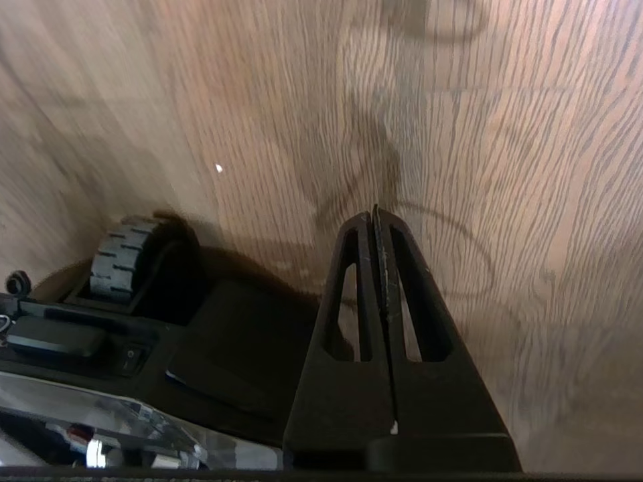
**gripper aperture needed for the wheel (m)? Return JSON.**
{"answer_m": 0.062}

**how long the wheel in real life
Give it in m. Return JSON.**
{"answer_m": 0.108}

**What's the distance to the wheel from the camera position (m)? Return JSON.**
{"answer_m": 0.477}

